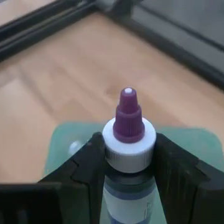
**Of the white collar located at x=127, y=149 and the point at x=9, y=42, which lies nearer to the camera?**
The white collar located at x=127, y=149

**What is the Euclidean distance between the white collar located at x=127, y=149 and the point at x=214, y=129?**
Roughly 9.9 inches

**Tell me the distance from the viewpoint to the point at x=214, y=129.**
Roughly 11.6 inches

**In this picture, how far from the camera is the point at x=106, y=51?**
Roughly 15.4 inches

**Estimate the distance from the camera to the point at x=58, y=96.**
Roughly 13.1 inches

**Distance, the point at x=9, y=42 to the point at x=199, y=21?**
Roughly 78.9 inches

**Would you say the point at x=39, y=105 or the point at x=199, y=21 is farther from the camera?**
The point at x=199, y=21

**The point at x=106, y=51 is how far from the point at x=129, y=191?**
Roughly 13.1 inches

